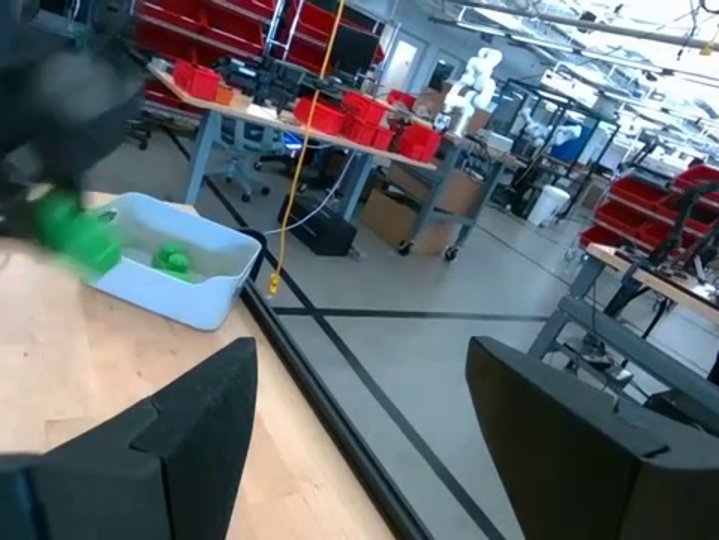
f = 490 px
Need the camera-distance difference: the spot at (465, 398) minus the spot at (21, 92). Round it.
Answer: Roughly 2.1 metres.
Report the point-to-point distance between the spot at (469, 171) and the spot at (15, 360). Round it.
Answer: approx 3.9 metres
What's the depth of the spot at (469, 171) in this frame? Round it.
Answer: The depth is 4.0 metres.
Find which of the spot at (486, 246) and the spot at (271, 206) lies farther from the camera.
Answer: The spot at (486, 246) is further.
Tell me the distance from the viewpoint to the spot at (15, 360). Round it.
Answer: The spot at (15, 360) sits about 0.4 metres away.
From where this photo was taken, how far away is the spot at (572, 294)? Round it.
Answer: Looks like 2.6 metres.
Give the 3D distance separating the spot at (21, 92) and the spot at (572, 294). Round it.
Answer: Roughly 2.7 metres.
